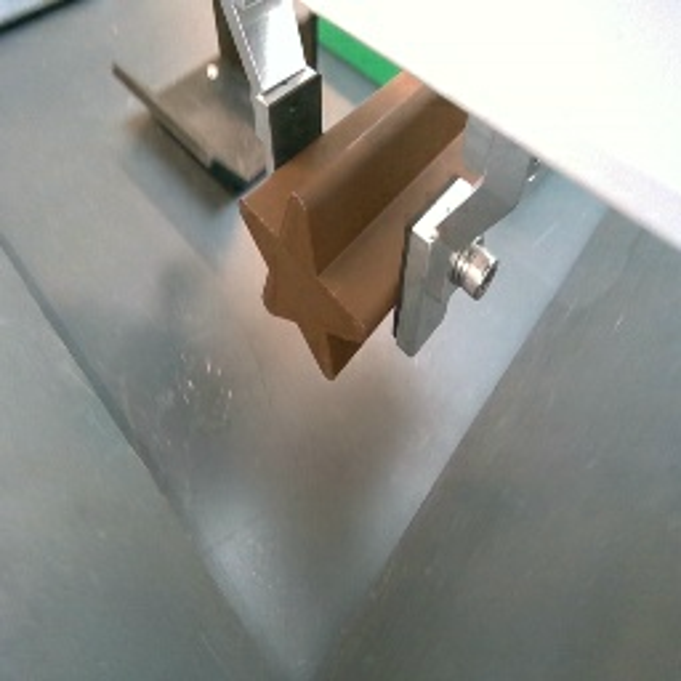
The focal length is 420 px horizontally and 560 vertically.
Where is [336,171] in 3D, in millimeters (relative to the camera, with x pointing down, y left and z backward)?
(-37, -1, -123)

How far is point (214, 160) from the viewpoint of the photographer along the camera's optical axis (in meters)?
0.278

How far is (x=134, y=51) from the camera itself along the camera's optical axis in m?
0.390

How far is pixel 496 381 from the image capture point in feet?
0.819

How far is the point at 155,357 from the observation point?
0.816 ft

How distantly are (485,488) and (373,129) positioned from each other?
0.129m

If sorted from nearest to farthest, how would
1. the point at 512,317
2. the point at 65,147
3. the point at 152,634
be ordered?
the point at 152,634, the point at 512,317, the point at 65,147

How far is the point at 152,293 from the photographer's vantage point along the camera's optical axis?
26.9 cm

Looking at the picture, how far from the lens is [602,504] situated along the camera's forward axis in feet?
0.492

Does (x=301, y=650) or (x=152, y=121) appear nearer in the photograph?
(x=301, y=650)

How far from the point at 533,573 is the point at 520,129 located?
12.7 cm

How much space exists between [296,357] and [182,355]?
0.227 feet

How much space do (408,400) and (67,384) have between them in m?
0.186

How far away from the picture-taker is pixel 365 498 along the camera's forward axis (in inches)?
8.51

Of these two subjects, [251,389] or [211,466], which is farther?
[251,389]

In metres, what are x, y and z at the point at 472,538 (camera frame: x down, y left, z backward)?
(0.063, -0.059, -0.174)

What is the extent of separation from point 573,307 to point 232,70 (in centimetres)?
31.2

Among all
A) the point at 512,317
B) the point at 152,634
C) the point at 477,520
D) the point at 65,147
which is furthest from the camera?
the point at 65,147

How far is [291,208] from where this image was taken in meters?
0.121

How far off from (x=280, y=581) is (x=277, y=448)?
0.052 m

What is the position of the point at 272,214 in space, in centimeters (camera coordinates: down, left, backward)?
(-3.0, 1.9, -13.3)

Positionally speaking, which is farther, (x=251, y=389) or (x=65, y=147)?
(x=65, y=147)

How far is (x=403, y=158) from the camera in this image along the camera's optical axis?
0.137 metres
